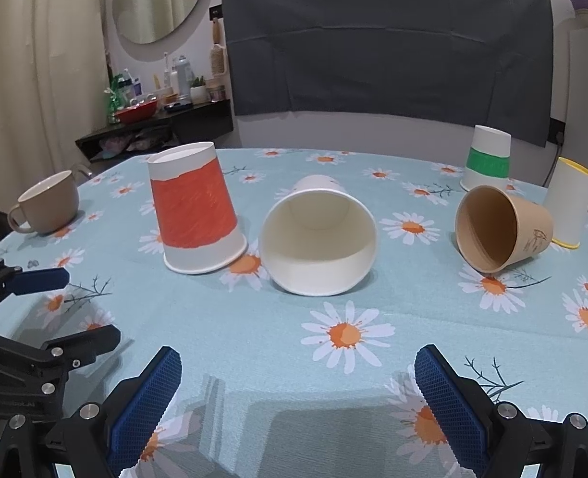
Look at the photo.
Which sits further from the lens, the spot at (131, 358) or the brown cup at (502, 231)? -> the brown cup at (502, 231)
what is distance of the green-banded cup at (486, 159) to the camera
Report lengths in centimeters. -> Approximately 31.8 cm.
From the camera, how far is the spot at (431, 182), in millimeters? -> Roughly 374 mm.
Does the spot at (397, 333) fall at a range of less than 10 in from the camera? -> Yes
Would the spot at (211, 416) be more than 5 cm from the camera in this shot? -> Yes
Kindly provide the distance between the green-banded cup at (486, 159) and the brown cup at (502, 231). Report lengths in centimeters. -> Estimated: 13.9 cm.
